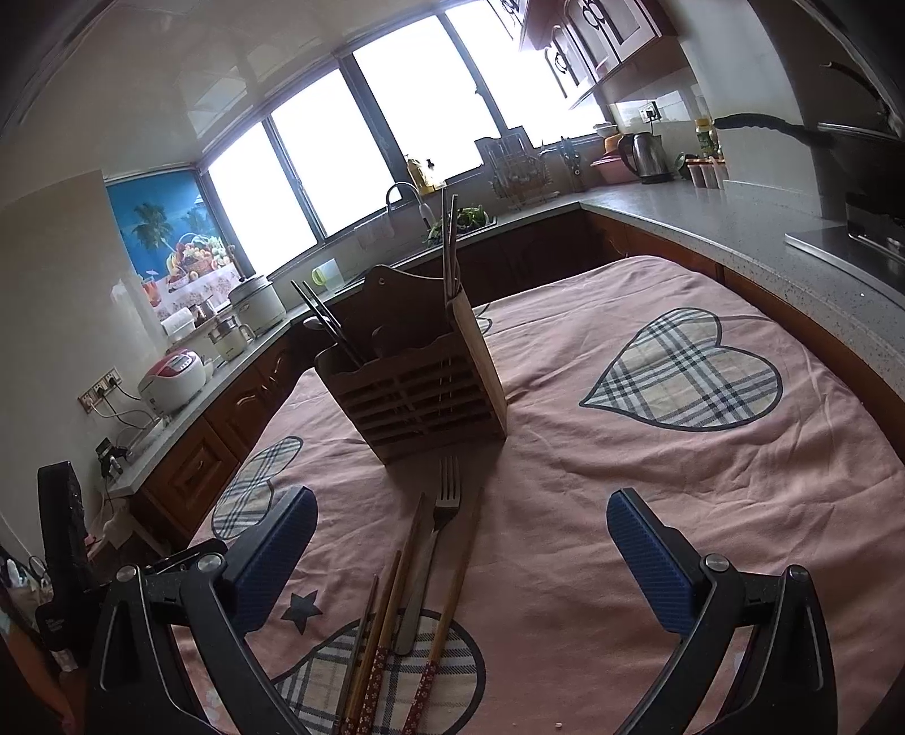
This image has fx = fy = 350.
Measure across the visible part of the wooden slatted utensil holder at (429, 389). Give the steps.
Real size: about 18.7 cm
Edges: (368, 272), (435, 446)
Size in the image = sqrt((435 - 368)^2 + (446 - 272)^2) = 186 px
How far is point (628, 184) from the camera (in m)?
1.21
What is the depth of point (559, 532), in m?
0.22
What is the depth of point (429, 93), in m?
1.51
